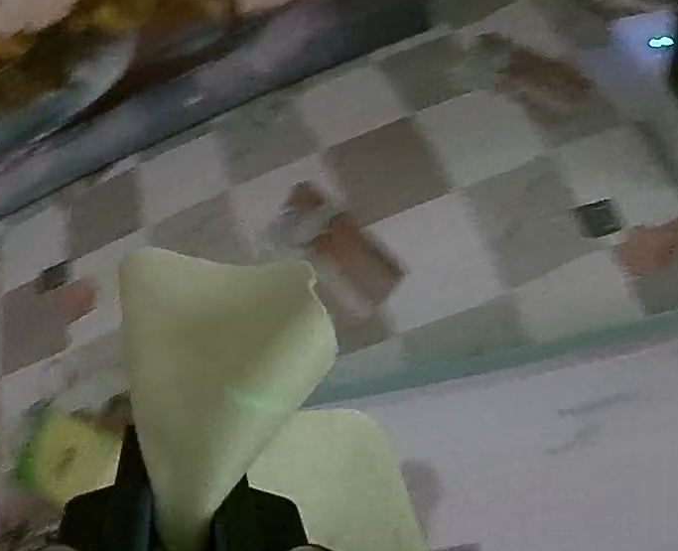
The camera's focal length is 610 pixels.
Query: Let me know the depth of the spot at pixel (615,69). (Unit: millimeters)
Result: Roughly 360 millimeters.
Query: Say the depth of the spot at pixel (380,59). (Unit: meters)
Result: Roughly 0.414 meters from the viewpoint.
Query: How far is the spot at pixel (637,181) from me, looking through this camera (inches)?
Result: I'd estimate 12.5 inches.
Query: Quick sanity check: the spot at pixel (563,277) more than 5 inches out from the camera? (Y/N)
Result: Y
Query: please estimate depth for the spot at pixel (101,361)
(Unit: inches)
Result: About 13.4 inches.
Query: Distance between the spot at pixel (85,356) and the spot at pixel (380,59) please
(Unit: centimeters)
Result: Estimated: 28.3 centimeters.
